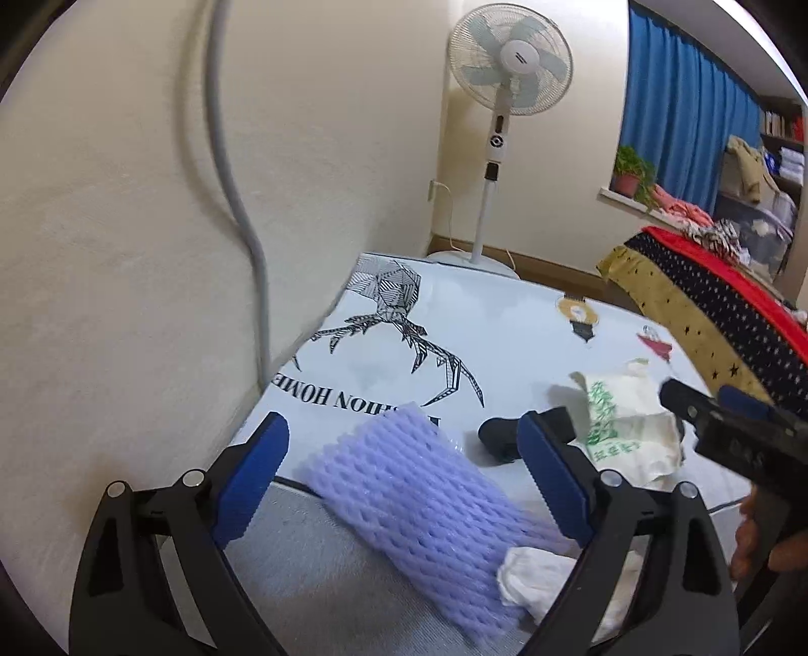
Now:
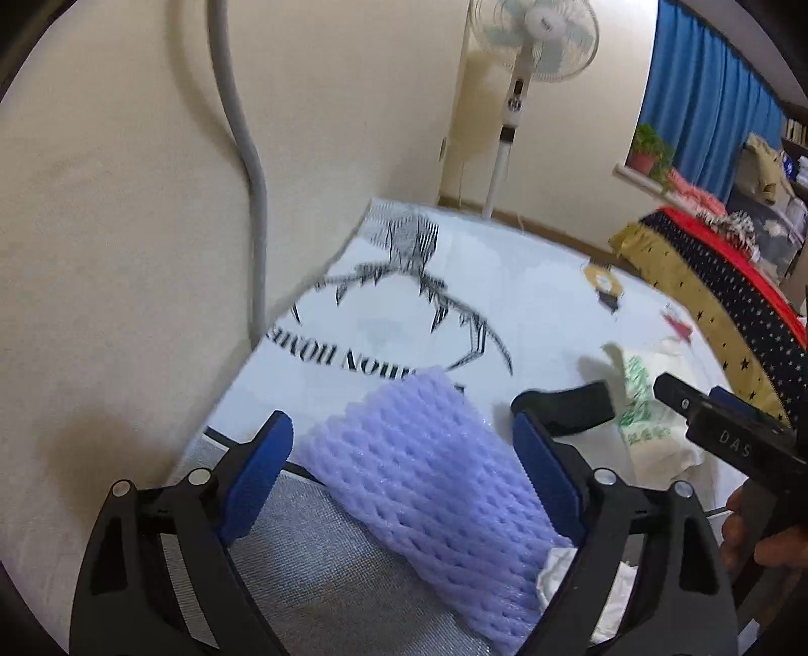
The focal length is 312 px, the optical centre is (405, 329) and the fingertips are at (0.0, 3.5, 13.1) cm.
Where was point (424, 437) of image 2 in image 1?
[401, 459]
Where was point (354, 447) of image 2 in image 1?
[344, 467]
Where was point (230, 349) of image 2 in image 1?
[240, 395]
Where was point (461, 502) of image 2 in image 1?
[431, 510]
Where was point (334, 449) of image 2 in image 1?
[328, 469]
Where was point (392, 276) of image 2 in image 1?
[378, 326]
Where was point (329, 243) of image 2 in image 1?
[323, 298]
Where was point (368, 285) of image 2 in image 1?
[357, 335]
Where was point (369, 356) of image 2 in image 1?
[358, 396]
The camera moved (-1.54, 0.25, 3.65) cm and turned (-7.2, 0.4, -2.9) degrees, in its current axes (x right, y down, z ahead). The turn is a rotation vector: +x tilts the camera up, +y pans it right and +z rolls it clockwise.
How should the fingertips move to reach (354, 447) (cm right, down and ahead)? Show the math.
In image 1: (344, 467)
Lens distortion: too large to triangulate
Estimated depth ≈ 12.4 cm
Right of the camera ≈ -2.1 cm
Down from the camera ≈ 5.0 cm
From the fingertips = (right, down, depth) - fingertips = (-2.1, 5.0, 12.4) - (0.0, 3.5, 13.1) = (-2.1, 1.5, -0.7) cm
Between the fingers? maybe
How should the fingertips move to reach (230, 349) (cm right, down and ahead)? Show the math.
In image 1: (240, 395)
Lens distortion: too large to triangulate
Estimated depth ≈ 15.0 cm
Right of the camera ≈ -9.5 cm
Down from the camera ≈ 1.1 cm
From the fingertips = (right, down, depth) - fingertips = (-9.5, 1.1, 15.0) - (0.0, 3.5, 13.1) = (-9.5, -2.4, 1.9) cm
Between the fingers? no
